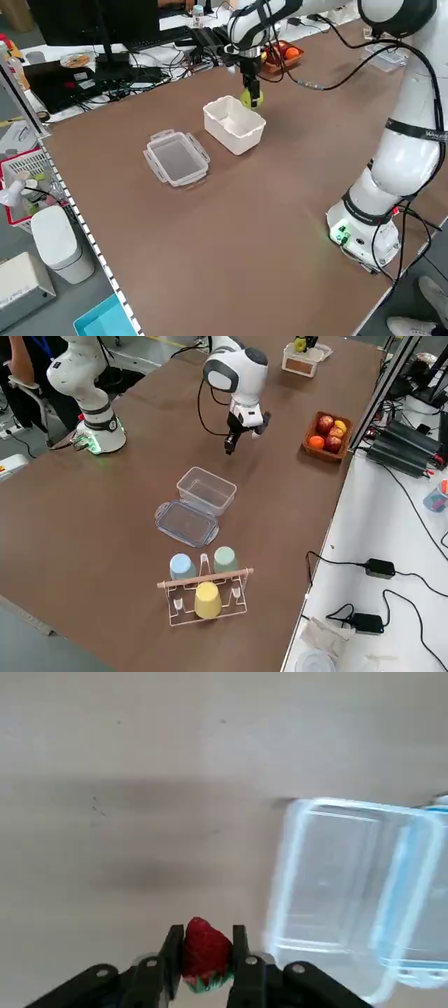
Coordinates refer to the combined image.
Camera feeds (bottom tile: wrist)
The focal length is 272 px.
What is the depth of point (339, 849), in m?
0.305
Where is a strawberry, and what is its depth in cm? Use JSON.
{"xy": [204, 951], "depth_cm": 14.0}
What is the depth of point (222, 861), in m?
0.308
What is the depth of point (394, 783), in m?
0.288
